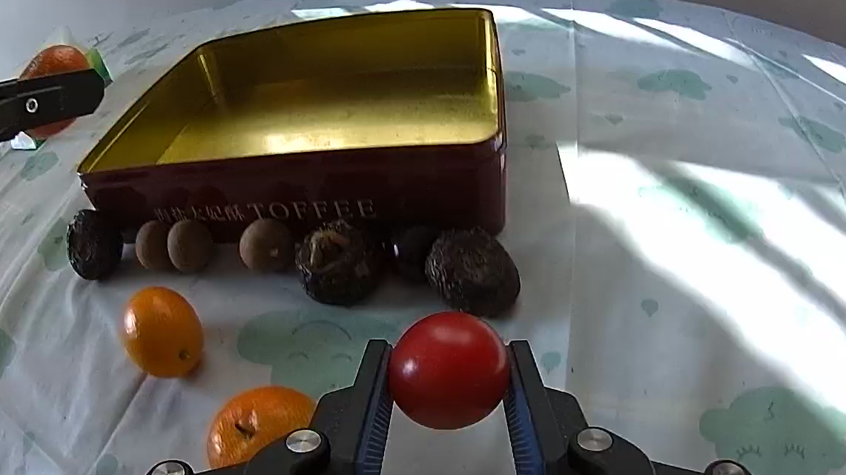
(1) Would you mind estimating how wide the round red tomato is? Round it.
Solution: Approximately 3 cm.
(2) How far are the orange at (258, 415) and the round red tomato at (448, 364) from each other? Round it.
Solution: Approximately 6 cm.
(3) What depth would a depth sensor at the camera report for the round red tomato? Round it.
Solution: Approximately 10 cm.
